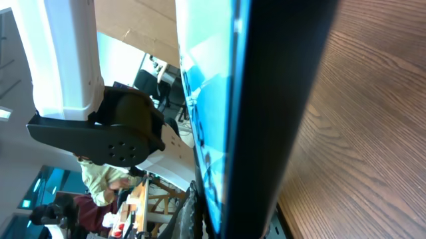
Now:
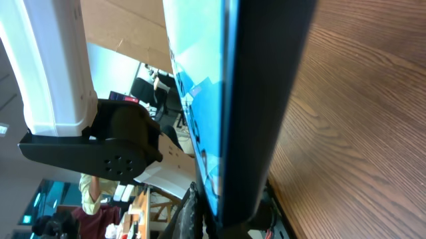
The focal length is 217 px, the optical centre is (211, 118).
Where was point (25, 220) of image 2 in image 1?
[24, 205]
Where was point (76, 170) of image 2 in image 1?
[80, 154]
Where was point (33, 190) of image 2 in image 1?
[34, 175]
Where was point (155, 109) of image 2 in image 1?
[157, 102]
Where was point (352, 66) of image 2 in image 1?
[357, 68]
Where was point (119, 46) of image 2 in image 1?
[125, 35]
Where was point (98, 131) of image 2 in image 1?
[104, 117]
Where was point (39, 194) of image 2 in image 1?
[39, 179]
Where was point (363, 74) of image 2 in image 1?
[368, 76]
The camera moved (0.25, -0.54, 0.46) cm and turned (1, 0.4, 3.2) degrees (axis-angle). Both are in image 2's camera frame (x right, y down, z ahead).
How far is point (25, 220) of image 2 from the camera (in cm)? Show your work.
In image 1: (24, 205)
Lens distortion: small
Without the rotation = (24, 205) rotated by (-1, -0.4, -3.2) degrees = (25, 220)
Shift in x = 25 - 25 = 0 px, too small to triangulate
Depth by eye: about 333.5 cm
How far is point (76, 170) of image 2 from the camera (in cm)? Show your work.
In image 1: (80, 154)
Lens distortion: small
Without the rotation = (80, 154) rotated by (-1, -0.4, -3.2) degrees = (80, 165)
Shift in y = 165 - 170 = -5 px, too small to triangulate
Depth by eye: about 25.8 cm
